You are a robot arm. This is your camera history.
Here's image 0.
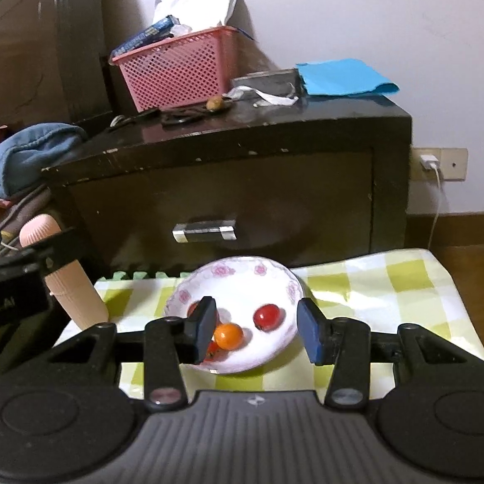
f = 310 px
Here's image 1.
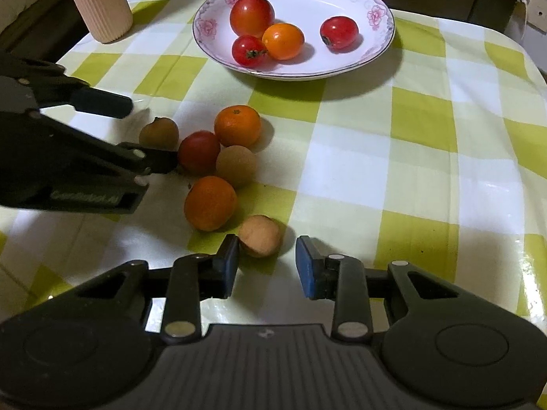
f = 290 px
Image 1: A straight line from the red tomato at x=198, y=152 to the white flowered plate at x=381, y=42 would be seventeen centimetres long.
